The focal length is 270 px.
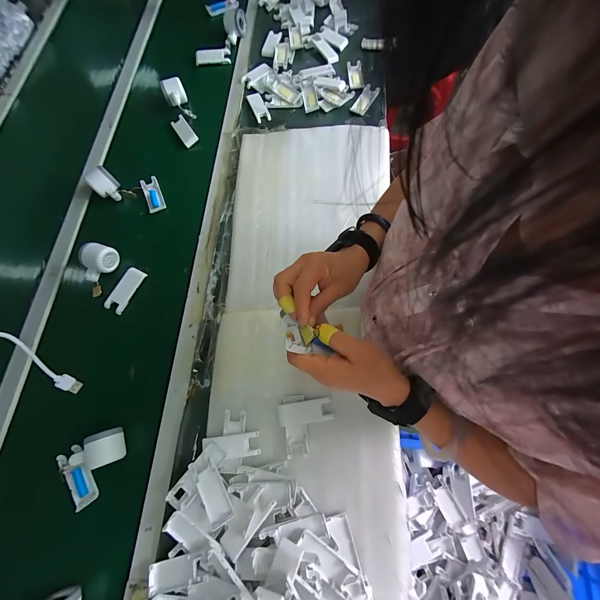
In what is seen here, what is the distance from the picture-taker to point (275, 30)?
2.872 ft

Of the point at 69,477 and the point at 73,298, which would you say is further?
the point at 73,298

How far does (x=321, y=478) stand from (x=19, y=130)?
1.364 meters

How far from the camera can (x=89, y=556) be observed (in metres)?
0.475

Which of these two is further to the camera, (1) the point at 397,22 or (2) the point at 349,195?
(1) the point at 397,22

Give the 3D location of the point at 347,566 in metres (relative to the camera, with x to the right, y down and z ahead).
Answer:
(0.072, 0.403, 0.411)

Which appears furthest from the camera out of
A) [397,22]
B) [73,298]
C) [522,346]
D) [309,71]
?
[397,22]

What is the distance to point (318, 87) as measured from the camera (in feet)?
2.526

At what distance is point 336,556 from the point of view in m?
0.420

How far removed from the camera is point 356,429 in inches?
20.25

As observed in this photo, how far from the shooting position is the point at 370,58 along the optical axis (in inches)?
31.86

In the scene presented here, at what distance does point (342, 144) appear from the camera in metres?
0.720

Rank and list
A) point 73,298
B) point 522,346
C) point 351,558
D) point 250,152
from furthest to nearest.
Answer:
1. point 250,152
2. point 73,298
3. point 351,558
4. point 522,346

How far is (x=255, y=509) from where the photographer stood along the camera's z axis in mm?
438

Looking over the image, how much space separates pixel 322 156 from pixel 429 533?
896 millimetres

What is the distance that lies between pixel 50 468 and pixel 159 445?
190mm

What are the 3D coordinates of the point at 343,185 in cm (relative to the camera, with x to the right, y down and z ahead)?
(11.2, -29.3, 69.4)

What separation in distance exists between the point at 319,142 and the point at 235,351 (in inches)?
22.95

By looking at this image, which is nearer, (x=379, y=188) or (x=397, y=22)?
(x=379, y=188)

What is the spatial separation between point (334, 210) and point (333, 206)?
1.2 centimetres

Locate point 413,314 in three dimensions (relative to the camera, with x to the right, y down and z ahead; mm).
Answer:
(121, 15, 290)

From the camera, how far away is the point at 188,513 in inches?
17.82

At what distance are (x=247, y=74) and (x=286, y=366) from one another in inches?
33.36
